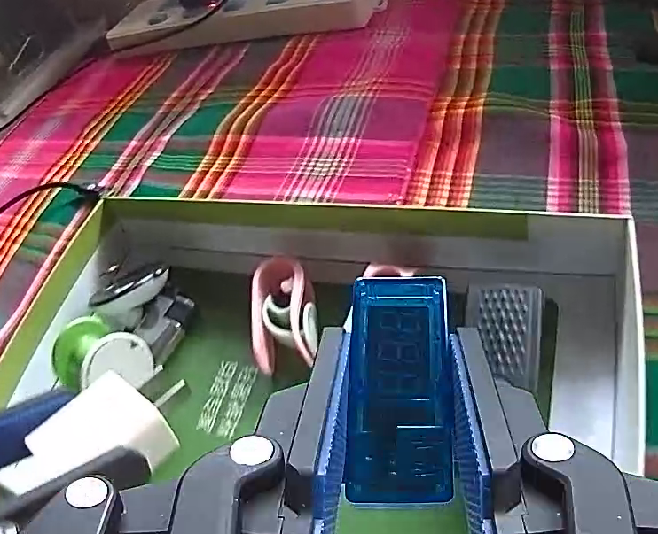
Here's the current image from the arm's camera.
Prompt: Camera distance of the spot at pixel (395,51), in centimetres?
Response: 34.6 centimetres

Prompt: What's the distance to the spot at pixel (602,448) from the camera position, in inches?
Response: 6.2 inches

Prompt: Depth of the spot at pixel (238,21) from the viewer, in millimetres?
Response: 404 millimetres

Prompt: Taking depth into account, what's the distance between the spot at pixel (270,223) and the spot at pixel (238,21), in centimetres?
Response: 25.4 centimetres

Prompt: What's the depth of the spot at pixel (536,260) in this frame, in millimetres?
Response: 198 millimetres

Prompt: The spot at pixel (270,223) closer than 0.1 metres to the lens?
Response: no

